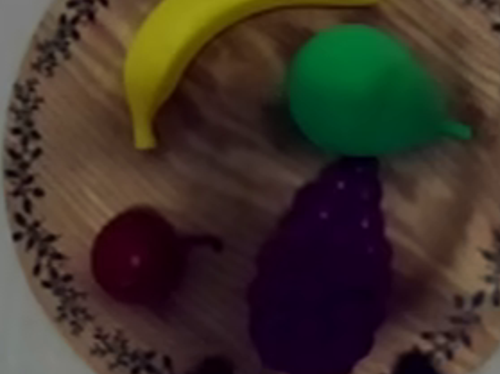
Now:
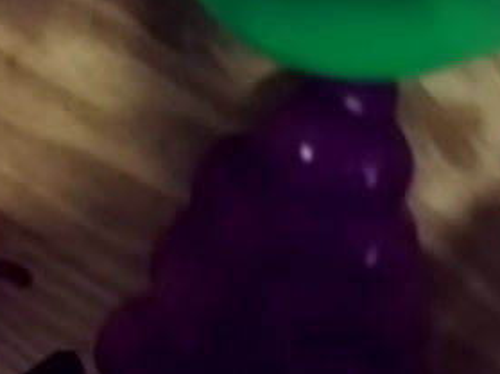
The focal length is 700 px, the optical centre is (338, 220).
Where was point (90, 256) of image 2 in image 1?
[245, 249]
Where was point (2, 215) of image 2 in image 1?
[202, 231]
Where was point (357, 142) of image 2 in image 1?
[361, 180]
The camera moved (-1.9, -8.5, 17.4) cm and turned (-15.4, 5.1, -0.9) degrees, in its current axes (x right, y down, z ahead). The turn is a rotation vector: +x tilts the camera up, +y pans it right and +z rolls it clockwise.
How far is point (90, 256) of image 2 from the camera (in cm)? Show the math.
Match in image 1: (245, 249)
Lens distortion: too large to triangulate
Depth by eye ≈ 15.1 cm
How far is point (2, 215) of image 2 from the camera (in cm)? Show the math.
Match in image 1: (202, 231)
Lens distortion: too large to triangulate
Depth by eye ≈ 14.9 cm
